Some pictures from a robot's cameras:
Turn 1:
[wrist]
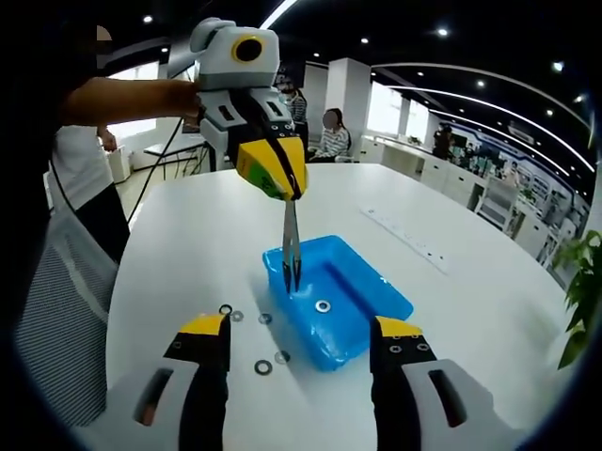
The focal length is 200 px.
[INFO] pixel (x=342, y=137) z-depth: 2.0 m
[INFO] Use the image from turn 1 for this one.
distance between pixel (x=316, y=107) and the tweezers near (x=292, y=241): 4.7 m
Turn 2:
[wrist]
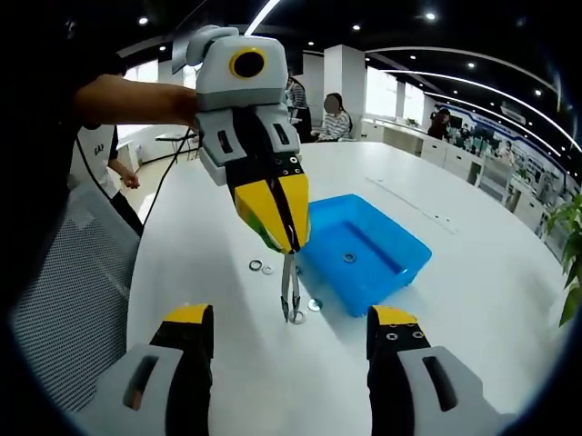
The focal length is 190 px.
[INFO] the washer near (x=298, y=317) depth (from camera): 0.2 m
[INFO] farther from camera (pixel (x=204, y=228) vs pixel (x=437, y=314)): pixel (x=204, y=228)
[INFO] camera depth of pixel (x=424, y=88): 4.0 m
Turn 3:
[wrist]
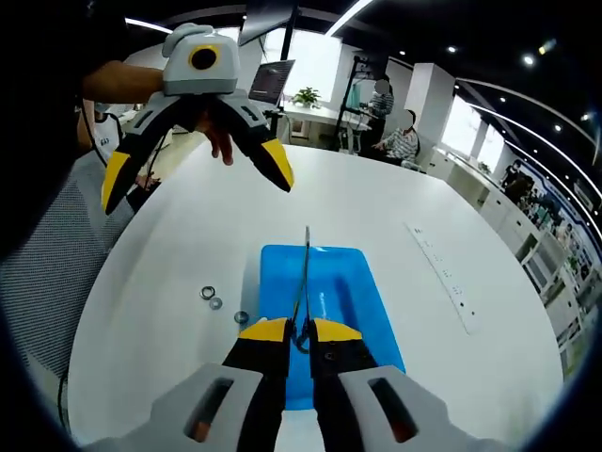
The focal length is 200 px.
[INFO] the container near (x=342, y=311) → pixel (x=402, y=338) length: 0.1 m
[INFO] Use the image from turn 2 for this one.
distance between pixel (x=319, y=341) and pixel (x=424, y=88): 7.3 m
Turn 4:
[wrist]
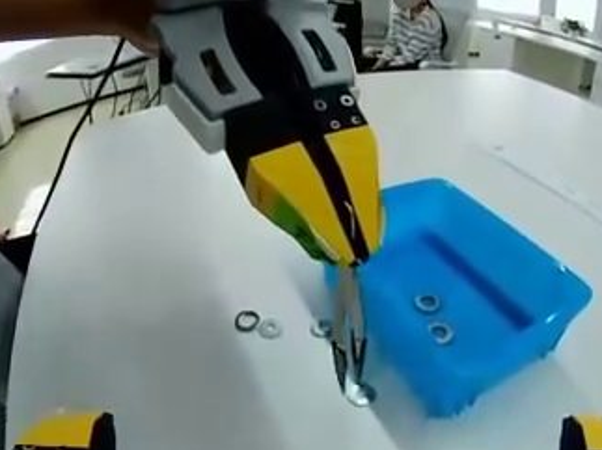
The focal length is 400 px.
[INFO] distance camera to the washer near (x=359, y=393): 0.2 m
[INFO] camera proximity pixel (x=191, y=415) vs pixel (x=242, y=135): pixel (x=242, y=135)
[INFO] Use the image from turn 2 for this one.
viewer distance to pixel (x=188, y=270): 0.2 m
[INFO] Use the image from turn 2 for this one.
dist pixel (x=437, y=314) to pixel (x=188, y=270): 0.3 m
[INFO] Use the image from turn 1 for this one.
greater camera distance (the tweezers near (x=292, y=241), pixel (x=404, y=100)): pixel (x=404, y=100)
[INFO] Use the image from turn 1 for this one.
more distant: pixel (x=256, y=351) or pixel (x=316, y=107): pixel (x=316, y=107)
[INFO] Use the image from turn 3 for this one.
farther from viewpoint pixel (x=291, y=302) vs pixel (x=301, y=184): pixel (x=301, y=184)
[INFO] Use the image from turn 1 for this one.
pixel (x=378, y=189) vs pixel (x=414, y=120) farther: pixel (x=414, y=120)
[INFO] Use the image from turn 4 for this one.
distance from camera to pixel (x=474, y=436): 0.2 m
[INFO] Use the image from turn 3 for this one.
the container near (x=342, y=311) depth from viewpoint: 0.2 m
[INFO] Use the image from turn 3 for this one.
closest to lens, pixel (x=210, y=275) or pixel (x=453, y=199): pixel (x=210, y=275)
